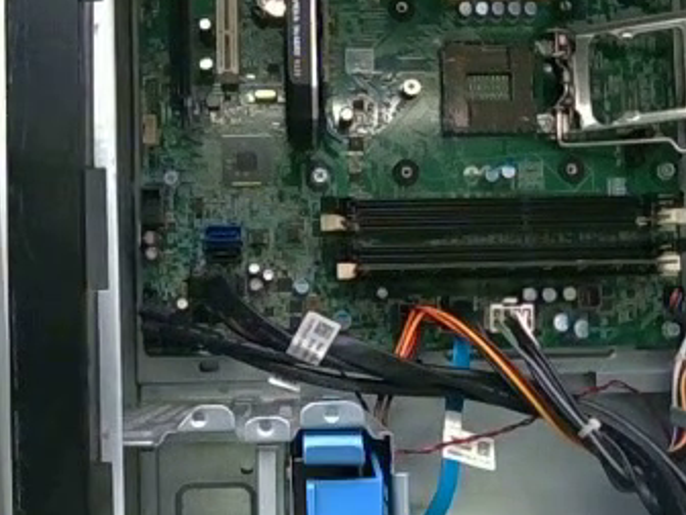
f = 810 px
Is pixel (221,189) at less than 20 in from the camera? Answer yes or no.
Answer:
Yes.
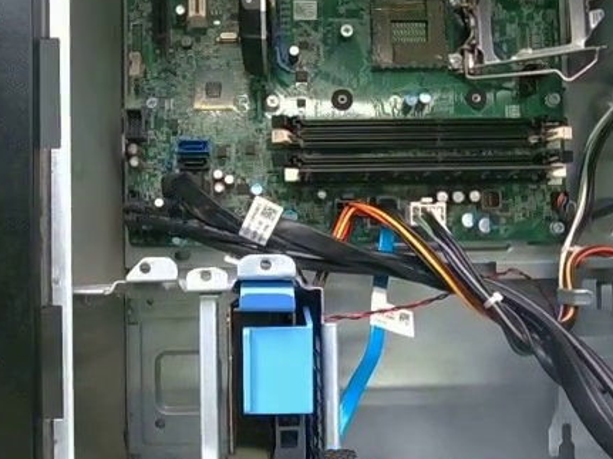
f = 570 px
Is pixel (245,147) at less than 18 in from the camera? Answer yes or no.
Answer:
Yes.
